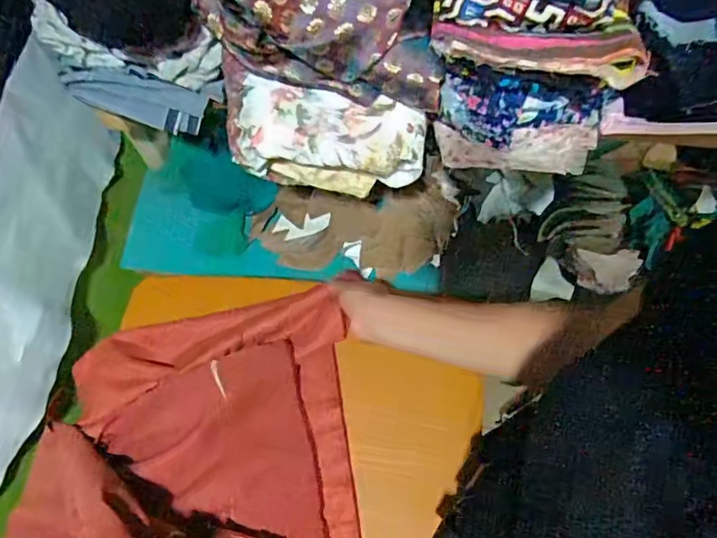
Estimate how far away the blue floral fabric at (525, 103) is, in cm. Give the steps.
Edges: (439, 98), (600, 120)
Actual span ≈ 16.6 cm
Apparent span = √((600 - 439)² + (120 - 98)²) = 162 px
Focal length ≈ 500 px
Distance from the camera = focal length · actual span / apparent span = 500 · 16.6 / 162 = 51.2 cm
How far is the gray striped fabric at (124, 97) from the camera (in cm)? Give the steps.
Edges: (58, 72), (204, 118)
Actual span ≈ 17.8 cm
Apparent span = √((204 - 58)² + (118 - 72)²) = 153 px
Distance from the camera = focal length · actual span / apparent span = 500 · 17.8 / 153 = 58.2 cm
